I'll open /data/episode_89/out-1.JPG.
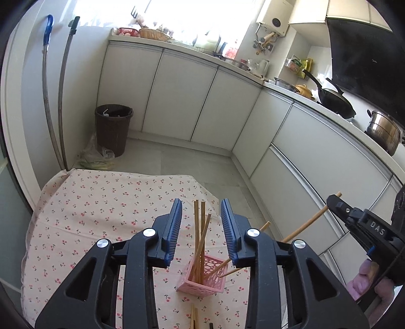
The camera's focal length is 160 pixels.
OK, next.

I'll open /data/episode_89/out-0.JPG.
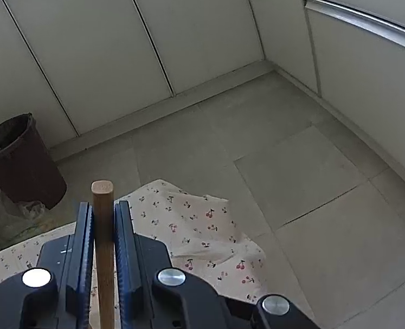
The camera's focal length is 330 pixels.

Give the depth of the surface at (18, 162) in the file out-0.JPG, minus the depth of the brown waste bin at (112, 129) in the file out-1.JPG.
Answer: 14.8 cm.
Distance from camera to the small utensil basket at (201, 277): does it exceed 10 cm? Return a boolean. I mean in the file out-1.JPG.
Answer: True
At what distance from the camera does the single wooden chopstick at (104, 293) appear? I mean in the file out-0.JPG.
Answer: 12.4 cm.
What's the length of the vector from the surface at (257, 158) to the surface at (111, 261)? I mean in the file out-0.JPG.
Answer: 91.4 cm.
